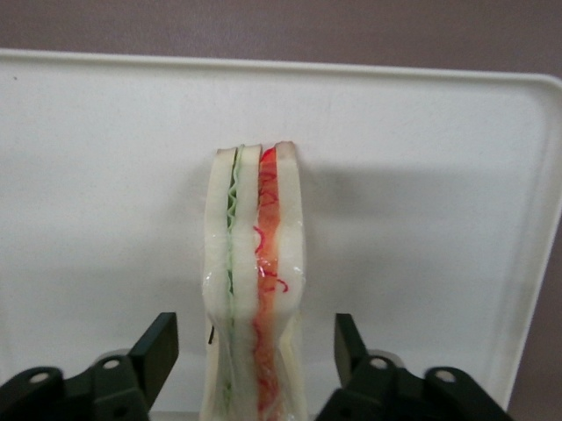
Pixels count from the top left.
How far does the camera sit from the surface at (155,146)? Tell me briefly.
The scene depth at the surface at (155,146) is 0.20 meters.
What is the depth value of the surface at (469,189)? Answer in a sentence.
From the viewpoint of this photo, the surface at (469,189) is 0.21 meters away.
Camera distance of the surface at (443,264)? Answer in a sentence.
From the look of it, the surface at (443,264) is 0.23 meters from the camera.
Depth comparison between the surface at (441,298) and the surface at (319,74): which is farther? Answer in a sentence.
Between the surface at (441,298) and the surface at (319,74), the greater distance from the camera belongs to the surface at (441,298).
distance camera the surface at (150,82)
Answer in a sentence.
In camera coordinates, the surface at (150,82) has a depth of 0.19 meters.
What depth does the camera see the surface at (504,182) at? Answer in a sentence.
In camera coordinates, the surface at (504,182) has a depth of 0.21 meters.
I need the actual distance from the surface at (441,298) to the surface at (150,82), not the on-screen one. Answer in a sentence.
A straight line from the surface at (441,298) to the surface at (150,82) would be 0.23 meters long.
